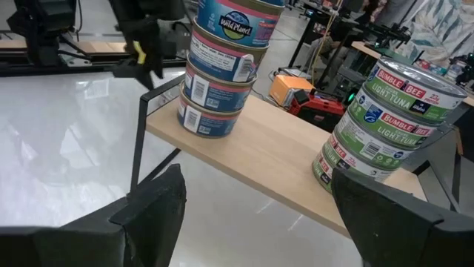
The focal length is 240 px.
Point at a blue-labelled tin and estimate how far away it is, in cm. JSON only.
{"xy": [241, 21], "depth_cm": 22.1}
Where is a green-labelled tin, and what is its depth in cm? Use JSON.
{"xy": [418, 93], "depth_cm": 21.7}
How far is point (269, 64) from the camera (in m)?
3.270
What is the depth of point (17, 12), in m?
0.462
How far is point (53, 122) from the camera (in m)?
0.443
